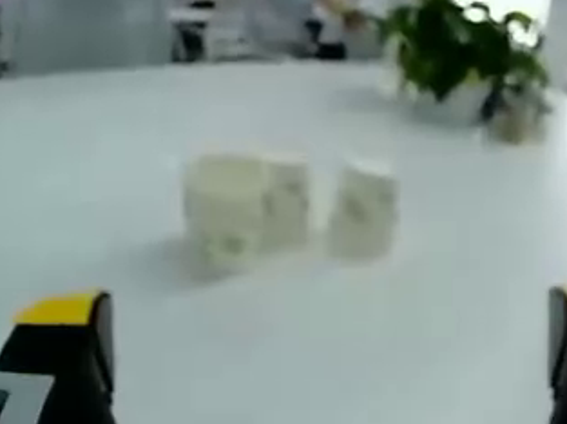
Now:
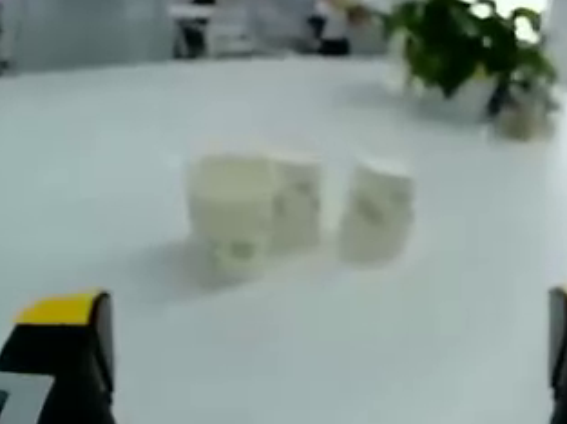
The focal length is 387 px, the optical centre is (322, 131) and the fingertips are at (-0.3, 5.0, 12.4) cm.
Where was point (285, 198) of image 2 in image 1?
[274, 197]
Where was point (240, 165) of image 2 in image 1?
[234, 166]
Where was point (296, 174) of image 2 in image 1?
[286, 174]
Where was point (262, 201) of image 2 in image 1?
[252, 199]
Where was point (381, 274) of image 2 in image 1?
[370, 272]
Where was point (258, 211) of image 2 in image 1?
[248, 209]
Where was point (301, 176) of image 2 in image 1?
[291, 176]
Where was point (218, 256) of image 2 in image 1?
[210, 251]
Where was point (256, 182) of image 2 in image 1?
[248, 181]
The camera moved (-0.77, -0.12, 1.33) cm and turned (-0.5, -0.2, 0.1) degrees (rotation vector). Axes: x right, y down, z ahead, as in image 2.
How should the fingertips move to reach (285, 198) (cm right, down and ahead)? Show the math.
Same point in image 1: (274, 197)
Lens distortion: small
With the camera's turn undone = (274, 197) rotated by (0.5, 0.2, -0.1) degrees = (276, 194)
Parallax in x = 276 - 285 = -9 px, too small to triangulate
Depth ~ 31.6 cm
Right of the camera ~ -3.1 cm
Down from the camera ~ 5.6 cm
Offset = (right, down, depth) - fingertips = (-3.1, 5.6, 31.6) - (-0.3, 5.0, 12.4) = (-2.8, 0.6, 19.2) cm
Between the fingers? no
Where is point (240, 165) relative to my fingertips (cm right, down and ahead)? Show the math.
Same point in image 1: (234, 166)
Lens distortion: small
With the camera's turn undone = (234, 166) rotated by (0.5, 0.2, -0.1) degrees = (236, 163)
Parallax in x = 236 - 240 = -4 px, too small to triangulate
Depth ~ 29.1 cm
Right of the camera = (x - centre x) * depth / focal length = (240 - 322) * 29.1 / 387 = -6.2 cm
Down from the camera = (y - centre y) * depth / focal length = (165 - 131) * 29.1 / 387 = 2.6 cm
Offset = (right, down, depth) - fingertips = (-6.2, 2.6, 29.1) - (-0.3, 5.0, 12.4) = (-5.9, -2.4, 16.7) cm
Between the fingers? no
